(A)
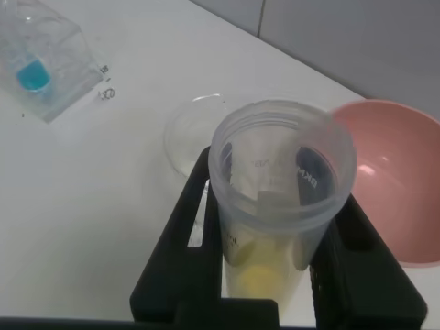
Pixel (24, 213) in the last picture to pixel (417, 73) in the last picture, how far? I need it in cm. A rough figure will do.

approximately 42 cm

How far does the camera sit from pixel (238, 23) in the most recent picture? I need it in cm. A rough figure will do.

approximately 41 cm

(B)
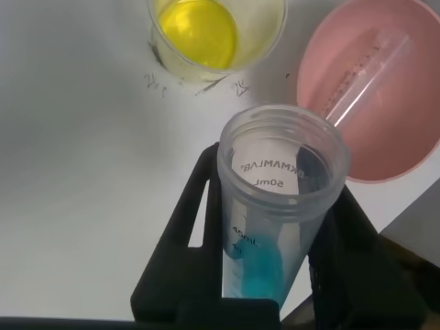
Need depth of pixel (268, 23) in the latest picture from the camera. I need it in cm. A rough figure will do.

approximately 28 cm

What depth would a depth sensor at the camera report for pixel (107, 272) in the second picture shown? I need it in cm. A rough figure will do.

approximately 29 cm

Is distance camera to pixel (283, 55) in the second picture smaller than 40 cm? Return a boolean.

true

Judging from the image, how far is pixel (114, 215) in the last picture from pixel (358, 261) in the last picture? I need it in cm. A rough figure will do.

approximately 25 cm

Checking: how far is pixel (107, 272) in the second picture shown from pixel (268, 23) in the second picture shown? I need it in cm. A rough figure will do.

approximately 28 cm

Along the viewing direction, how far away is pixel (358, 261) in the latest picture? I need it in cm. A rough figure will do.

approximately 7 cm

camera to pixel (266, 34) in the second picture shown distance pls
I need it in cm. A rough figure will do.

approximately 28 cm

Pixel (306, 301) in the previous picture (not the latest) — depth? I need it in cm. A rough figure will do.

approximately 26 cm

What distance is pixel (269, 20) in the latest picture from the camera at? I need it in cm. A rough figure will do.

approximately 28 cm

